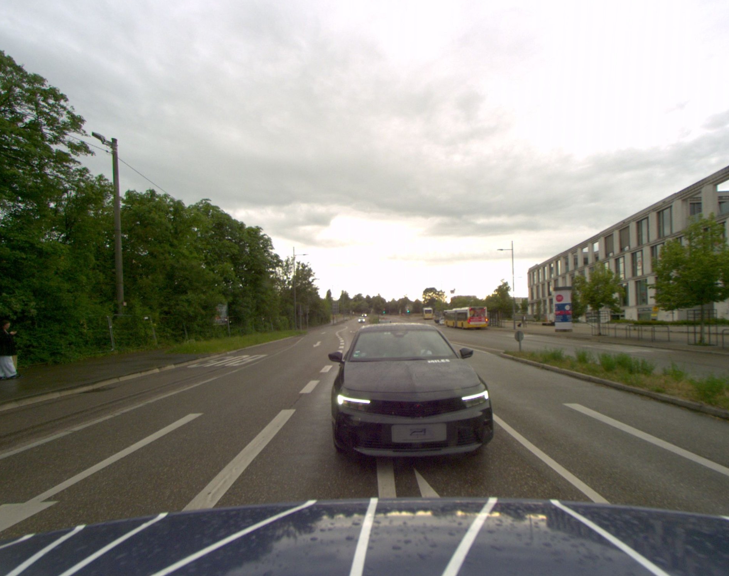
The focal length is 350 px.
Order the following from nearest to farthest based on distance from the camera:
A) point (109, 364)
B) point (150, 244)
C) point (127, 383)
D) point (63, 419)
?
point (63, 419), point (127, 383), point (109, 364), point (150, 244)

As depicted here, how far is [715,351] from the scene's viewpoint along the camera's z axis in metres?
15.1

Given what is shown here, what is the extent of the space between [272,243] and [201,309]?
56.9 feet

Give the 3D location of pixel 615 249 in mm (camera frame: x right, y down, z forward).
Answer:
(38262, -5656, 53275)

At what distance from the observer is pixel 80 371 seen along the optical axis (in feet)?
40.0

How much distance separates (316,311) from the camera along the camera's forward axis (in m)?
72.2

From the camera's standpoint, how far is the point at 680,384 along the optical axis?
7087mm

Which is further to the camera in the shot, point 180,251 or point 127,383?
point 180,251

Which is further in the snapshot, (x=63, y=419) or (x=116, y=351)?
(x=116, y=351)

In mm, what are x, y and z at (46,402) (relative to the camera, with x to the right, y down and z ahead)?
(-7454, 2729, 8245)

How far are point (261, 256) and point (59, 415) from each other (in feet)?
106

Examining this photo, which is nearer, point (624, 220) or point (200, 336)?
point (200, 336)

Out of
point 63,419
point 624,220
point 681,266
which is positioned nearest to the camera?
point 63,419

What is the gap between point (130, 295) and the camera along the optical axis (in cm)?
2494

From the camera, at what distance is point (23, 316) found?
545 inches

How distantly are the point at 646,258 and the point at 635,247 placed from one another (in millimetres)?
2885

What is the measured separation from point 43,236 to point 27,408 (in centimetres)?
857

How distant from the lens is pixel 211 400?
7799 mm

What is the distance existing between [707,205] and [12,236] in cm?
5235

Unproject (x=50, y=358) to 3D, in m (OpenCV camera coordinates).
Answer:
(-12.61, 2.89, 14.32)

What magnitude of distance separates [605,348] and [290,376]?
56.8 ft

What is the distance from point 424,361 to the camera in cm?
517

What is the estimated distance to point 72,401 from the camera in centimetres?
874
